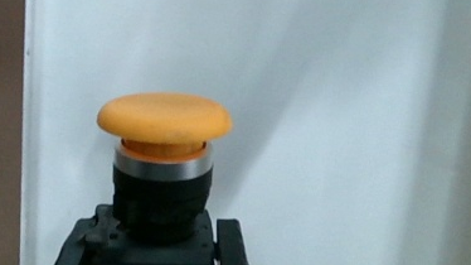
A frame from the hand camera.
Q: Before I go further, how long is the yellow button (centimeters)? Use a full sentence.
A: In the real world, the longest dimension of the yellow button is about 4.1 cm.
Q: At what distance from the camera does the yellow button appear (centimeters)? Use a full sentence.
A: Looking through the camera, the yellow button is about 14.6 cm away.
